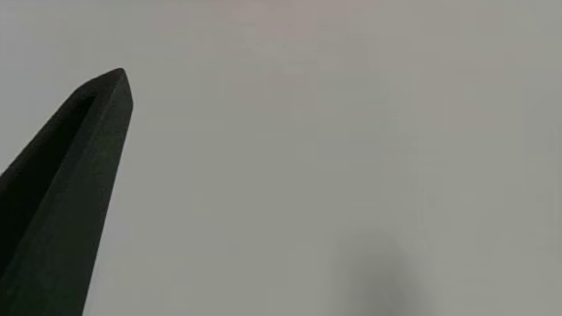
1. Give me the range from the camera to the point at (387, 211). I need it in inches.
About 8.6 inches.
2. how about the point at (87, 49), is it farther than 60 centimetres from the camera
No
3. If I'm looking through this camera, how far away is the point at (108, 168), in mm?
Looks like 109 millimetres.
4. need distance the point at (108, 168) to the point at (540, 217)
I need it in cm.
About 15.5 centimetres, straight-line.
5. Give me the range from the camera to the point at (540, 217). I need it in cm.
Somewhere near 20.9 centimetres.
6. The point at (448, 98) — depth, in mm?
Estimated at 252 millimetres.
